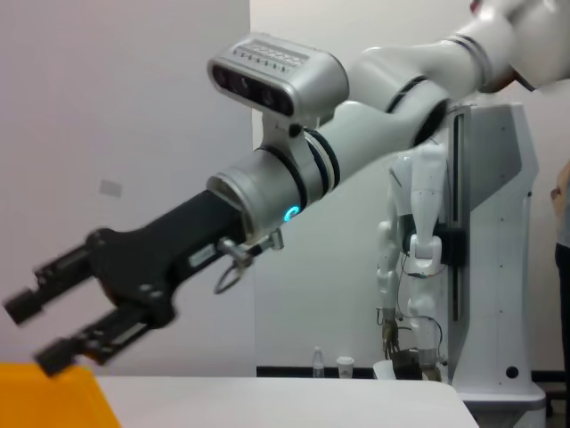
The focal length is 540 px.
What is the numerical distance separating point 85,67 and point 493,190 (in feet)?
4.97

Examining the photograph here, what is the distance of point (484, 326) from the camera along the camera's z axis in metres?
1.92

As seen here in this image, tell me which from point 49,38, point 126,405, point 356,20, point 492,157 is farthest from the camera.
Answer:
point 356,20

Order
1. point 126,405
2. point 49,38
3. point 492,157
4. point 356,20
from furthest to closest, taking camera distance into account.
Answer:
1. point 356,20
2. point 492,157
3. point 49,38
4. point 126,405

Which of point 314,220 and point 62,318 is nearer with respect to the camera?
point 62,318

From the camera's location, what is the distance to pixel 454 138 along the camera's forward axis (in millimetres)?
1957

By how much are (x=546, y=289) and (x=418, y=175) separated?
4.639ft

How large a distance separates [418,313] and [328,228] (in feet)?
3.59

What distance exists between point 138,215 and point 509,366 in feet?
5.28

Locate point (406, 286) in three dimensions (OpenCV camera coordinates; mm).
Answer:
(591, 325, 2517)

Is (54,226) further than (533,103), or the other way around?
(533,103)

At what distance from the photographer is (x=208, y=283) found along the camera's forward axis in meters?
0.79

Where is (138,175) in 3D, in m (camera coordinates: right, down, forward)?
(-0.201, -0.059, 0.781)

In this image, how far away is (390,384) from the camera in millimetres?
705

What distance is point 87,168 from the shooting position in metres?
0.78

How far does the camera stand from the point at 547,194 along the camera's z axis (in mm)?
2731

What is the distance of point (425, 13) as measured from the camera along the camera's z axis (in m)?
2.68

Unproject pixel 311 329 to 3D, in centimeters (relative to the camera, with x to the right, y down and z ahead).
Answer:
(17.1, 59.7, 286.9)

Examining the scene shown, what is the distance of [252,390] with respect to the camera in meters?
0.69

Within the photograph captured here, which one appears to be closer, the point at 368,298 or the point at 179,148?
the point at 179,148

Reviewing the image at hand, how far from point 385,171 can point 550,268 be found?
0.96 metres

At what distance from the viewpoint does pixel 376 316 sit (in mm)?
2848

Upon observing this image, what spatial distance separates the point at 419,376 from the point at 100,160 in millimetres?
1560
